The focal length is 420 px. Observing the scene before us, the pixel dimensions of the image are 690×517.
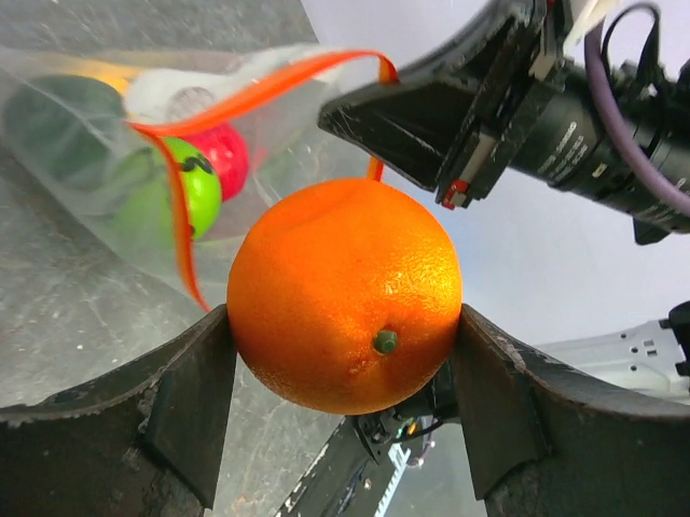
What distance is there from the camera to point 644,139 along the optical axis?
0.626ft

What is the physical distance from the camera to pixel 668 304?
67.8 cm

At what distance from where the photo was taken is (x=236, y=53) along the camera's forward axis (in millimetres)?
534

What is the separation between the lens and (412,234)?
4.60 inches

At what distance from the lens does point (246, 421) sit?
38.5 centimetres

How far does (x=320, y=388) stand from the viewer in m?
0.113

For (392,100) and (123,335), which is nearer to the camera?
(392,100)

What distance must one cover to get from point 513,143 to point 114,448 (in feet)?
0.612

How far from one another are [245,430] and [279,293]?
12.51 inches

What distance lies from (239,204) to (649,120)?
374mm

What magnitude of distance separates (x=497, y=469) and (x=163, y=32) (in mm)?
506

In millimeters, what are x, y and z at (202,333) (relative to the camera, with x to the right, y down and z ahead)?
(-40, 20, 113)

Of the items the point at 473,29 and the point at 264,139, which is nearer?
the point at 473,29

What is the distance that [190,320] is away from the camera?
0.368m

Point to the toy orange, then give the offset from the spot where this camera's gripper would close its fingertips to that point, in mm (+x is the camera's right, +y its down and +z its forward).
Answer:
(345, 296), offset (1, -9, -40)

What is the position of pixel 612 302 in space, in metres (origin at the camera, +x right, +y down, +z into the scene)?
(0.446, 0.076, 0.711)

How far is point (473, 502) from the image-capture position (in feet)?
2.320

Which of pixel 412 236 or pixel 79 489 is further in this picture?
pixel 412 236
